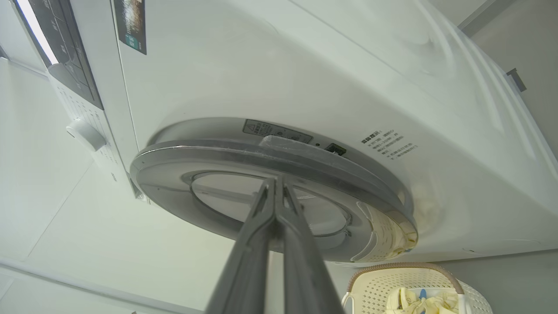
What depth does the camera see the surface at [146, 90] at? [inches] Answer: 8.2 in.
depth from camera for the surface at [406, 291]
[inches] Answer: 18.7 in.
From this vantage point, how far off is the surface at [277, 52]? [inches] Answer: 5.8 in.
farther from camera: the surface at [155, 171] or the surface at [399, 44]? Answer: The surface at [155, 171].
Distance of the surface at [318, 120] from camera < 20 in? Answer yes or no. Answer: Yes.
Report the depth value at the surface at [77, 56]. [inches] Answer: 7.7 in.
